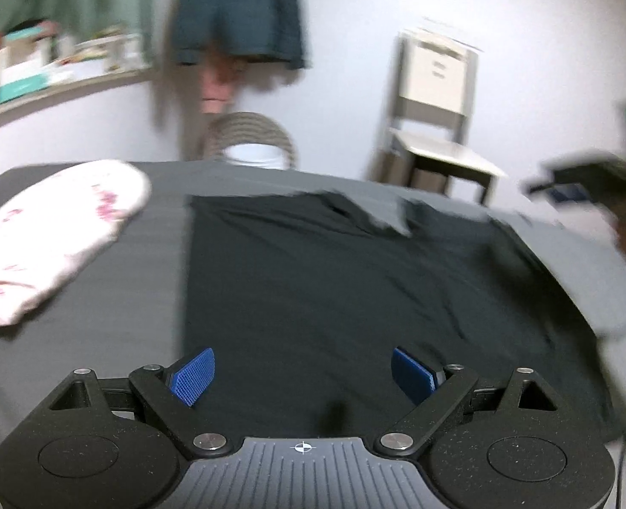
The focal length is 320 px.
Operator: Give me the depth of the black shirt seen at column 346, row 284. (Unit: millimetres)
Robot: 263
Operator: Say the depth of the grey table cover seen at column 90, row 361. (Unit: millimetres)
Robot: 164
Operator: The surface at column 125, row 267: less than 100mm from camera? (Y/N)
Robot: N
Operator: Give me the range from the camera to the surface at column 143, row 146. (Unit: millimetres)
Robot: 1067
Operator: camera to the surface at column 203, row 331 distance pls
(Unit: millimetres)
Robot: 203
Operator: Say the depth of the surface at column 409, row 175. (Unit: millimetres)
Robot: 1088
Operator: Measure the straight-line distance from the black shirt seen at column 346, row 284 to the grey table cover seen at column 90, row 361. (Unit: millimetres)
Robot: 203
